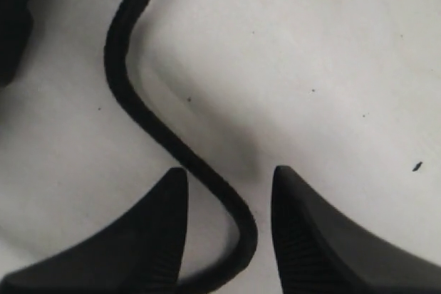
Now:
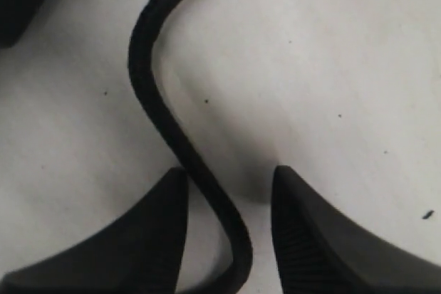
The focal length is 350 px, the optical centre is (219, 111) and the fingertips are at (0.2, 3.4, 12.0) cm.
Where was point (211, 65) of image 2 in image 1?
[187, 65]
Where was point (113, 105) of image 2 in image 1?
[108, 118]
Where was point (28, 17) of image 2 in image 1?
[17, 56]
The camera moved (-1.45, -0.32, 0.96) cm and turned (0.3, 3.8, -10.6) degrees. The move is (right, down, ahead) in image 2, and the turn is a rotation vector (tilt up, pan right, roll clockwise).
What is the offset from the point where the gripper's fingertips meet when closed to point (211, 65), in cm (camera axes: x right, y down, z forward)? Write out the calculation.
Same point in image 1: (187, 65)
Lens distortion: small
Corrected for the turn = (187, 65) rotated by (-0.3, -3.8, 10.6) degrees = (173, 59)
Shift in x = 173 - 211 = -38 px
Pixels from centre = 173 - 219 = -46 px
Depth = (focal length * move right - pixels from centre * move ahead) / shift = (350 * (-1.45) - (-46) * 0.96) / (-38) = (-507.5 - (-44.16)) / (-38) = -463.34 / (-38) = 12.2 cm
Right of the camera = (x - centre x) * depth / focal length = (211 - 219) * 12.2 / 350 = -0.3 cm
Down from the camera = (y - centre y) * depth / focal length = (65 - 111) * 12.2 / 350 = -1.6 cm
Offset = (right, down, depth) - fingertips = (-0.3, -1.6, 12.2) - (0.2, 3.4, 12.0) = (-0.5, -5.0, 0.2) cm
Would the fingertips close on that exact spot? no
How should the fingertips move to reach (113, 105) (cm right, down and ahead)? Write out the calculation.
Same point in image 1: (108, 118)
Lens distortion: small
Corrected for the turn = (108, 118) rotated by (-0.3, -3.8, 10.6) degrees = (82, 97)
Shift in x = 82 - 113 = -31 px
Pixels from centre = 82 - 219 = -137 px
Depth = (focal length * move right - pixels from centre * move ahead) / shift = (350 * (-1.45) - (-137) * 0.96) / (-31) = (-507.5 - (-131.52)) / (-31) = -375.98 / (-31) = 12.1 cm
Right of the camera = (x - centre x) * depth / focal length = (113 - 219) * 12.1 / 350 = -3.7 cm
Down from the camera = (y - centre y) * depth / focal length = (105 - 111) * 12.1 / 350 = -0.2 cm
Offset = (right, down, depth) - fingertips = (-3.7, -0.2, 12.1) - (0.2, 3.4, 12.0) = (-3.9, -3.6, 0.1) cm
Would the fingertips close on that exact spot? no
